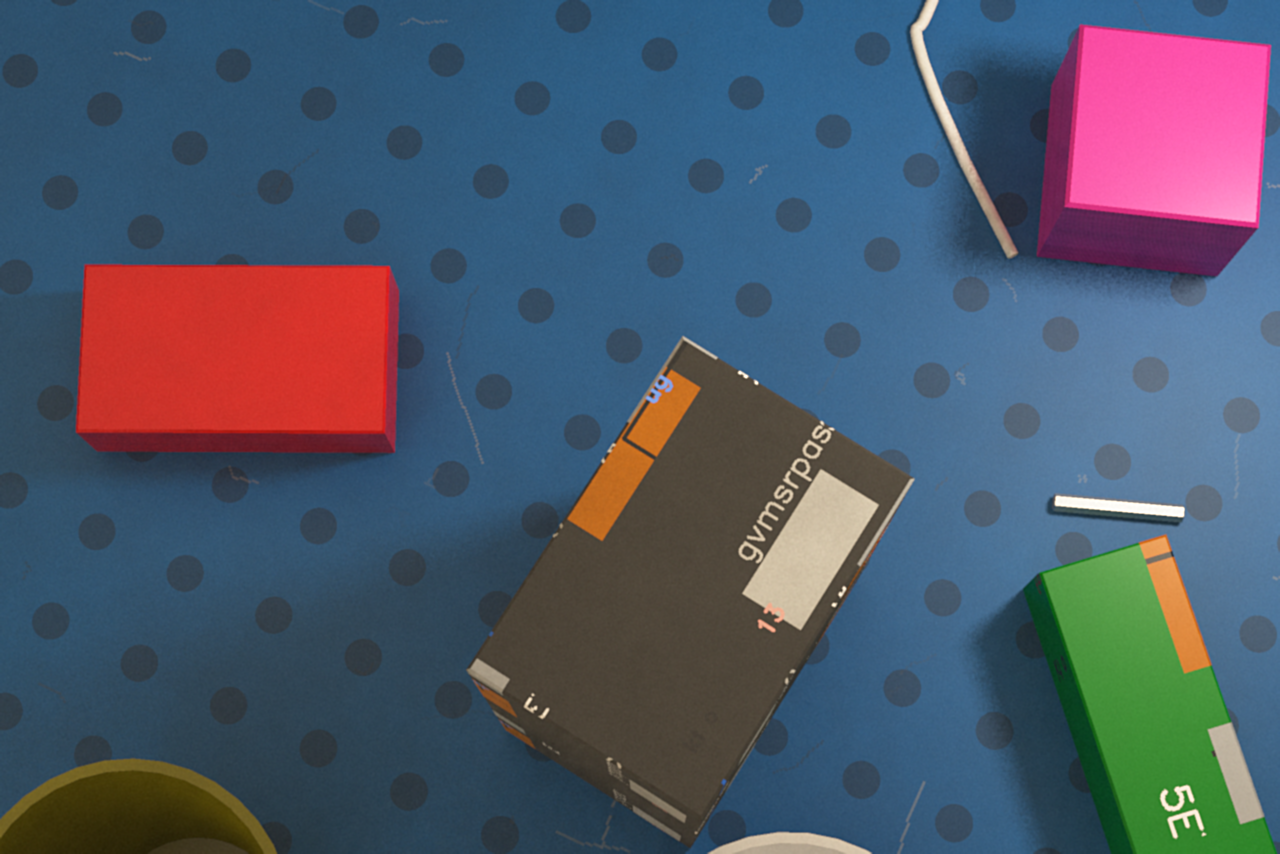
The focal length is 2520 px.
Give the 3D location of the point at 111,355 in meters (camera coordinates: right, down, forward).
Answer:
(-0.158, -0.021, 0.754)

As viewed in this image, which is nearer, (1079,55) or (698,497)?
(698,497)

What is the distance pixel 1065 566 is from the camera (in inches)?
28.97

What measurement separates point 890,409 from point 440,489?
141mm

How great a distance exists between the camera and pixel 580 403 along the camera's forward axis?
2.566ft

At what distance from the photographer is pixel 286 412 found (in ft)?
2.461

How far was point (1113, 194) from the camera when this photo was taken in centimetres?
73.6

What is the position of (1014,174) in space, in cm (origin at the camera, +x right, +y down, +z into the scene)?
(11.8, -8.0, 79.7)

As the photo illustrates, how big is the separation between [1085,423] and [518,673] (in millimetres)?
256

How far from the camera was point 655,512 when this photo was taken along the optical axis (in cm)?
60.3

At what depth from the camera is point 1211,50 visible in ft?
2.444

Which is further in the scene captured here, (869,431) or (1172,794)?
(869,431)

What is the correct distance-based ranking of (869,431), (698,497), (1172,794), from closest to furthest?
(698,497)
(1172,794)
(869,431)

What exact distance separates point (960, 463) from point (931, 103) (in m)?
0.117

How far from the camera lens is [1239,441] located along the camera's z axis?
779mm

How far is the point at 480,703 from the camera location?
763 mm

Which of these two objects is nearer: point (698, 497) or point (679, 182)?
point (698, 497)

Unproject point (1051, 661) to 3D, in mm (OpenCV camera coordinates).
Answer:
(123, 70, 757)

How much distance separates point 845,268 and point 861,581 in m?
0.099

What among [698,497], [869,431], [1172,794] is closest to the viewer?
[698,497]

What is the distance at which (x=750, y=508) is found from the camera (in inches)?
23.73

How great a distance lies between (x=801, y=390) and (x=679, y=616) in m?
0.198

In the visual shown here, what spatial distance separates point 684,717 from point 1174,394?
0.843 feet
